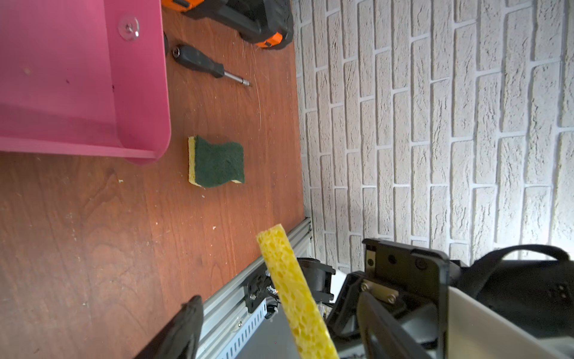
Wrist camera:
Q: The surface at (x=201, y=289) or the surface at (x=323, y=107): which one is nearer the camera?
A: The surface at (x=201, y=289)
Q: Estimate the distance between the camera and the surface at (x=379, y=93).
A: 60.2 cm
Q: In this picture, how far from the camera is the surface at (x=101, y=85)?
A: 20.4 cm
Q: Find the real distance, not the image one, between the surface at (x=101, y=85) and the surface at (x=207, y=115).
A: 14.6 cm
Q: Estimate the distance that separates the surface at (x=119, y=21) and the surface at (x=379, y=93).
A: 61.6 cm
Q: In this picture, how far from the camera is the surface at (x=119, y=21)?
A: 19.2 cm
Q: Let me know the depth of the surface at (x=207, y=115).
A: 33.7 cm
Q: How far away does the surface at (x=378, y=292) sit from the point where this was shot?
A: 15.2 cm
